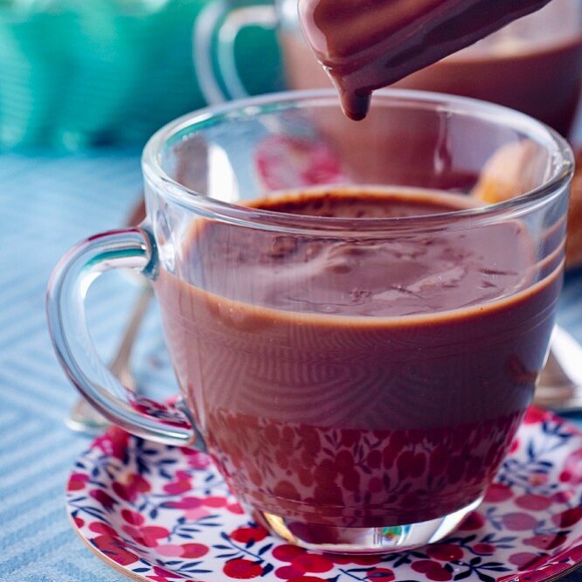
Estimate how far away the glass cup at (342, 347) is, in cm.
35.6
